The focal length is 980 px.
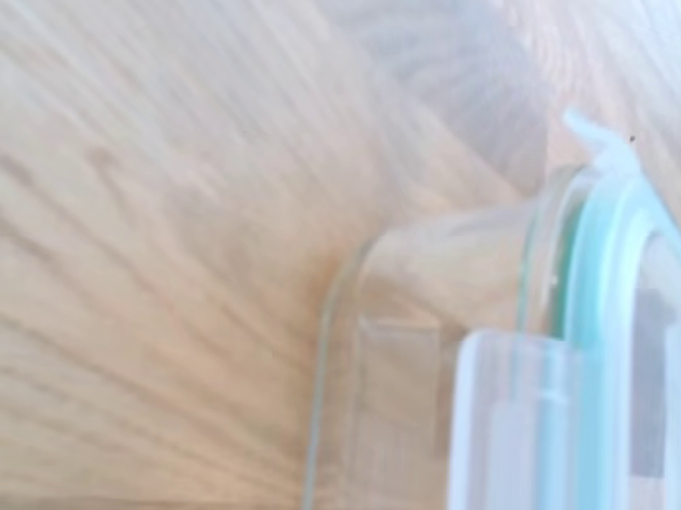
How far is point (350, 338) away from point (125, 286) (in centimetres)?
6.7

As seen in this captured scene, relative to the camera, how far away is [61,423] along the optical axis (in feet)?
0.451

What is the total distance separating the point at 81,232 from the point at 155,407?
0.107 ft

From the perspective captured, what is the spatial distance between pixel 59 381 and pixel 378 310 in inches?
3.27

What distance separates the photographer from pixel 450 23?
280 millimetres

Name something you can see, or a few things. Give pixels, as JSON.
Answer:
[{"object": "food container", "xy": [406, 358]}]

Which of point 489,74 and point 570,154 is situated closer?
point 489,74

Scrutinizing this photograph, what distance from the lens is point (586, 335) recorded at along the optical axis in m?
0.161

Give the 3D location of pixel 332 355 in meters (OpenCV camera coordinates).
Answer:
(-0.002, 0.021, 0.207)

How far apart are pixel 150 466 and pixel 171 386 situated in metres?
0.013

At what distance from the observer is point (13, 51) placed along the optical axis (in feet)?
0.427

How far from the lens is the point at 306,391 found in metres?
0.201

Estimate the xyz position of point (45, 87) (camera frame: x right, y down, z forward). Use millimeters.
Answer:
(-41, -23, 135)

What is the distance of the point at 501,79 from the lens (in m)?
0.319

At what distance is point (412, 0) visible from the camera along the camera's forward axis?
256 millimetres

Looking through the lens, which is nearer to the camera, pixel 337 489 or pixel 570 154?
pixel 337 489

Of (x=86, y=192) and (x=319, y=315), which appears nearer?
(x=86, y=192)

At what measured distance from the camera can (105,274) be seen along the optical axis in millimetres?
146
